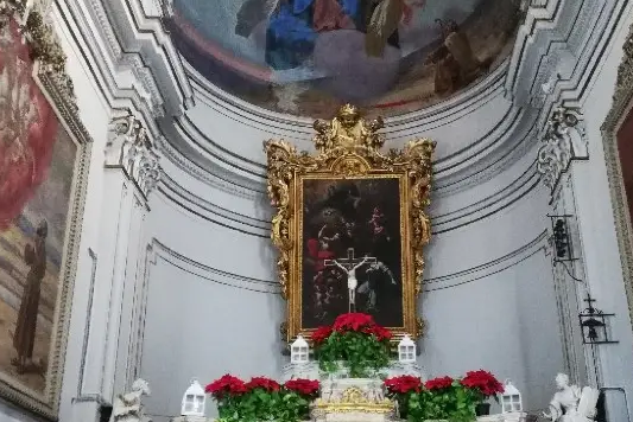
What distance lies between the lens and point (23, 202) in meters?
8.26

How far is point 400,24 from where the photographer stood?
49.6ft

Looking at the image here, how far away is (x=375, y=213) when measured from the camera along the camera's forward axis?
1371 cm

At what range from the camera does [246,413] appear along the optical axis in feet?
25.7

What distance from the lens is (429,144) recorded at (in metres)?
14.0

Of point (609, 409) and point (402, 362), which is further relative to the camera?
point (402, 362)

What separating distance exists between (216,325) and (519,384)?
15.9ft

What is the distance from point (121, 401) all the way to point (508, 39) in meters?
9.32

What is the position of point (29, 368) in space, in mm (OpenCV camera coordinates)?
(-2793, 1535, 8053)

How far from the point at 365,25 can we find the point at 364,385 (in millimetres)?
8929

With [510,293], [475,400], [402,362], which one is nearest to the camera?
[475,400]

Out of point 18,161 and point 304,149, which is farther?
point 304,149

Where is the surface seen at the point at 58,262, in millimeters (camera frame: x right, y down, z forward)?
(-2807, 566, 9027)

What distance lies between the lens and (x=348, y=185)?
549 inches

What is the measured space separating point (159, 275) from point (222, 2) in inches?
205

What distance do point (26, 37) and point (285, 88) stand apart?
23.4 ft

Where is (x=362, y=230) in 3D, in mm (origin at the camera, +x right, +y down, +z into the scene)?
(781, 330, 13607)

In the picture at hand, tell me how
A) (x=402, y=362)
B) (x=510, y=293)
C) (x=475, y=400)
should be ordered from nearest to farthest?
1. (x=475, y=400)
2. (x=402, y=362)
3. (x=510, y=293)

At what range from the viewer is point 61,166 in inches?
368

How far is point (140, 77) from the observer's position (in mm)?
11611

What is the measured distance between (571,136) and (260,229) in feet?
19.0

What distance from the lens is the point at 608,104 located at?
384 inches

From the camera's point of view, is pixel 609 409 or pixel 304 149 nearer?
pixel 609 409
